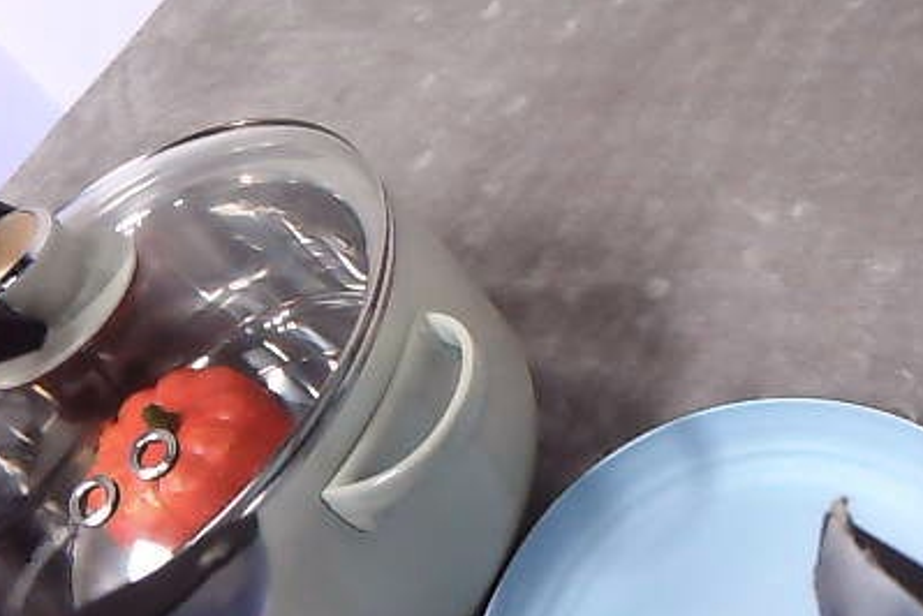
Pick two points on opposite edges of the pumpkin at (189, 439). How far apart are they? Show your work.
True span ≈ 7.8 cm
Edge pixels: (104, 525), (251, 377)
Span in pixels = √((251 - 104)² + (525 - 377)²) = 209 px
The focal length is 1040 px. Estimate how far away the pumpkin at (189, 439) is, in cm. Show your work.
Distance from the camera = focal length × true span / span in pixels = 1040 × 7.8 / 209 = 38.8 cm
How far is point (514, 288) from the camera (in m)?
0.518
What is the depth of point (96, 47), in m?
1.311
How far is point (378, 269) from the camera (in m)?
0.347
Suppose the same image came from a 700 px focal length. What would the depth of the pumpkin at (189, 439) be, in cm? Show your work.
Distance from the camera = focal length × true span / span in pixels = 700 × 7.8 / 209 = 26.1 cm
